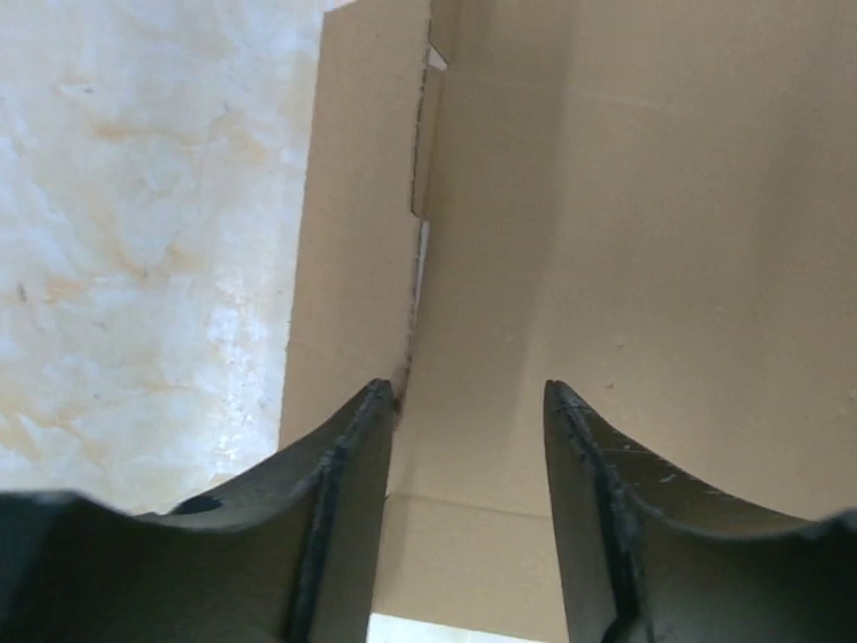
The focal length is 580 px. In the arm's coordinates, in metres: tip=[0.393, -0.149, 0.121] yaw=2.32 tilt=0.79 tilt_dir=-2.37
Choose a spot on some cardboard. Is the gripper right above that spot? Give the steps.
Cardboard: at (719, 200)
Going straight down, the gripper lands at: (471, 348)
Error right in the picture ≈ 0.103 m
Error up in the picture ≈ 0.062 m
Picture right, in the arm's axes = (cos(yaw), sin(yaw)) = (cos(2.32), sin(2.32)) = (-0.681, 0.732)
Picture up, in the arm's axes = (-sin(yaw), cos(yaw)) = (-0.732, -0.681)
Move = error right × picture right + error up × picture up = 0.103 × (-0.681, 0.732) + 0.062 × (-0.732, -0.681) = (-0.116, 0.033) m
Target = tip + move = (0.393, -0.149) + (-0.116, 0.033) = (0.277, -0.116) m
Length of the move = √((-0.116)² + 0.033²) = 0.121 m
Lined up (within 0.02 m)? 0.121 ≥ 0.02, so no
